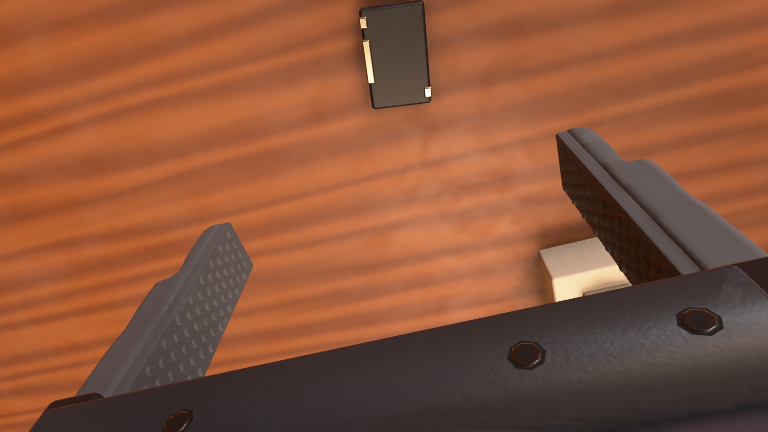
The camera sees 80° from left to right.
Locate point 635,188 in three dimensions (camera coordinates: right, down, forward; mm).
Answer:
(56, -6, 104)

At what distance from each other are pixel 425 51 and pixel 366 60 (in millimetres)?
33

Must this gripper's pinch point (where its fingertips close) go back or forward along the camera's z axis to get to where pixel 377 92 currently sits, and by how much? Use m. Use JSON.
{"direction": "forward", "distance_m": 0.110}

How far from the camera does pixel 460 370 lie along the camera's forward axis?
6.0 centimetres

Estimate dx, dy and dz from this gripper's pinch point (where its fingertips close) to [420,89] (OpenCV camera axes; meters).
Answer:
(0.018, -0.069, 0.109)

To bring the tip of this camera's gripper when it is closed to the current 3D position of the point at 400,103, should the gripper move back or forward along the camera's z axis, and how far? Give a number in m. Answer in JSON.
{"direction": "forward", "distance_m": 0.113}

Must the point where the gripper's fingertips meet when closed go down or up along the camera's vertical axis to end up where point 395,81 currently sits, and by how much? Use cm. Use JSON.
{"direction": "up", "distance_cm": 7.3}

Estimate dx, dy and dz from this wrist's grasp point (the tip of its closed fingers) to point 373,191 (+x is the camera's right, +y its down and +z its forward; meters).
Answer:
(-0.010, -0.013, 0.153)

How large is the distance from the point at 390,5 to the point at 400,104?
5.3 centimetres

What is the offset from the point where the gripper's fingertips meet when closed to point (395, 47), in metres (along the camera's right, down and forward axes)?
(0.004, -0.089, 0.097)

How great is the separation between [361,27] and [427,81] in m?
0.047

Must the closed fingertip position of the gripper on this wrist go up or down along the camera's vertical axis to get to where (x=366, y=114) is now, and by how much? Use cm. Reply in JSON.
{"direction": "up", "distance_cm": 5.8}

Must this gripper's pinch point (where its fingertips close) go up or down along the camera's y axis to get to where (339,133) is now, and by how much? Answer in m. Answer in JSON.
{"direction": "up", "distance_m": 0.048}

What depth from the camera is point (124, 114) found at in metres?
0.285

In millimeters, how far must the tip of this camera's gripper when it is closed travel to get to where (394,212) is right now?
161

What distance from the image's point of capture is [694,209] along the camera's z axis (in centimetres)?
9.2

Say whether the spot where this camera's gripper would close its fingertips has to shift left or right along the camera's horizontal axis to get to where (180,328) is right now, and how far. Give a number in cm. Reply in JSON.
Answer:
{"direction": "left", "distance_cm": 5.6}

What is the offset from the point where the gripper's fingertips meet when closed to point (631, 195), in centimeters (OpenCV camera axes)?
(5.2, -0.1, -5.3)

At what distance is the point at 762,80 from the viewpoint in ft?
0.883

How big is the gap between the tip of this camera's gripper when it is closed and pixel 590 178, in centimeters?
6.3
